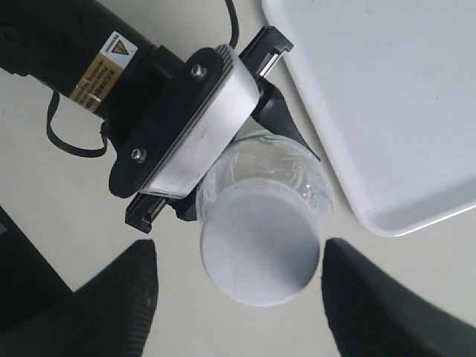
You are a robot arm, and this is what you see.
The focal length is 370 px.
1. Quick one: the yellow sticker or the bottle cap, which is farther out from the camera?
yellow sticker
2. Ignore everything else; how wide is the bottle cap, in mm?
37
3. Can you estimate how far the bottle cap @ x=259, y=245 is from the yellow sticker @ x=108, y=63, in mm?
136
